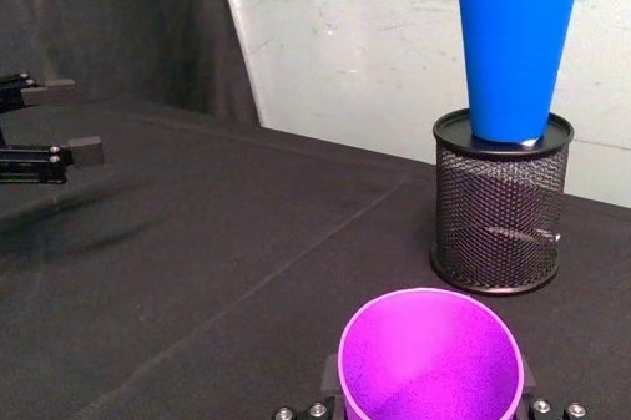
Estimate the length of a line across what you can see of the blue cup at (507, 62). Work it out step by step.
Physical size ≈ 5.1 cm
Endpoints: (465, 62), (559, 62)
Size in pixels = 559 − 465 = 94 px
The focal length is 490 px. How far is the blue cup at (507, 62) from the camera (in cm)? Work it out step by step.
Depth = focal length × physical size / size in pixels = 490 × 5.1 / 94 = 26.6 cm
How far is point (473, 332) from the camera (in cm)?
15.6
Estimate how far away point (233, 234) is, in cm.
39.7
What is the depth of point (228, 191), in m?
0.470
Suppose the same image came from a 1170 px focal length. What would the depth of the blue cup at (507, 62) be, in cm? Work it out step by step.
Depth = focal length × physical size / size in pixels = 1170 × 5.1 / 94 = 63.5 cm
